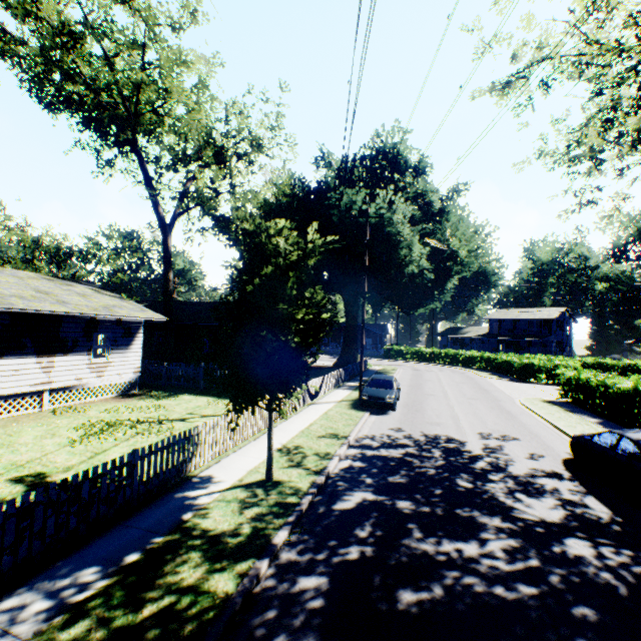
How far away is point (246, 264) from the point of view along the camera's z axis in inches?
319

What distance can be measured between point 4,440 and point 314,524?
1132cm

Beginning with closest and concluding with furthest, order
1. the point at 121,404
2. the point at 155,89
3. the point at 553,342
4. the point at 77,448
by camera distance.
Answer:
the point at 77,448
the point at 121,404
the point at 155,89
the point at 553,342

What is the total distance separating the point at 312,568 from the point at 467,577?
266 cm

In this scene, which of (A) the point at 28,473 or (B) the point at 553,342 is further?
(B) the point at 553,342

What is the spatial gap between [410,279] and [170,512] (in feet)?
97.0

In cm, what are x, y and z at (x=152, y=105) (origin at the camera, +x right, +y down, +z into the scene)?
(-991, -1269, 1894)

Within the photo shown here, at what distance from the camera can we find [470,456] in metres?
11.2

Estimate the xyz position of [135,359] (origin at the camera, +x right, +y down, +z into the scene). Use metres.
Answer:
(-11.04, 2.30, 19.14)

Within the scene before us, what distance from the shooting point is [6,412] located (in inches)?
523

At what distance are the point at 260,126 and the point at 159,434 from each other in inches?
1074

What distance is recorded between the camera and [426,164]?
116ft

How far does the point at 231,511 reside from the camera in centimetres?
703

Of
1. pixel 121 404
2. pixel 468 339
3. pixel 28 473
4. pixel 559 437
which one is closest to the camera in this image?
pixel 28 473

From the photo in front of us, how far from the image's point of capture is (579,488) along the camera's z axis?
9.11 metres

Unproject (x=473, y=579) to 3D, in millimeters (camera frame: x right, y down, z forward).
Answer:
(2606, 4418, 5469)

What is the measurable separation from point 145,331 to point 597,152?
33.3m

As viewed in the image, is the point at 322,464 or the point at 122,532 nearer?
the point at 122,532

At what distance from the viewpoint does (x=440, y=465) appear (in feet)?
33.8

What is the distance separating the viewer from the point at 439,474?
963 centimetres

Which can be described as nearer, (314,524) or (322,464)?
(314,524)

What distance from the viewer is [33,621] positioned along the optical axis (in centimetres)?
427

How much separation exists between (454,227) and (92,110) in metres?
33.1
